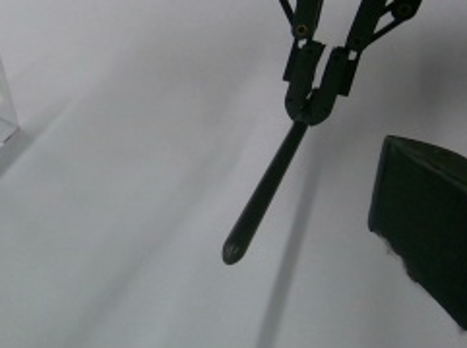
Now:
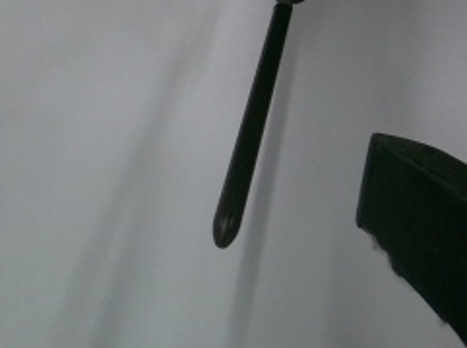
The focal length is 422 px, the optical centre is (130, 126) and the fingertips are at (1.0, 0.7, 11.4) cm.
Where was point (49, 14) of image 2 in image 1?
[116, 124]
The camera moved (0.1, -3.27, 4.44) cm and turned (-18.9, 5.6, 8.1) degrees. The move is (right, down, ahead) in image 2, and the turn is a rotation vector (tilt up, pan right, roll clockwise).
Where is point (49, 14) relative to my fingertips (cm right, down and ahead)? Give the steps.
Match in image 1: (116, 124)
Lens distortion: small
With the camera's turn undone = (116, 124) rotated by (18.9, -5.6, -8.1) degrees = (62, -16)
Shift in y = -16 - 14 = -30 px
Pixels from centre = -16 - 126 = -142 px
Depth = (focal length * move down - pixels from centre * move ahead) / shift = (422 * (-3.27) - (-142) * 4.44) / (-30) = (-1379.94 - (-630.48)) / (-30) = -749.46 / (-30) = 25.0 cm
Right of the camera = (x - centre x) * depth / focal length = (49 - 130) * 25.0 / 422 = -4.8 cm
Down from the camera = (y - centre y) * depth / focal length = (14 - 126) * 25.0 / 422 = -6.6 cm
From the fingertips = (right, down, depth) - fingertips = (-4.8, -6.6, 25.0) - (1.0, 0.7, 11.4) = (-5.8, -7.3, 13.6) cm
Between the fingers? no
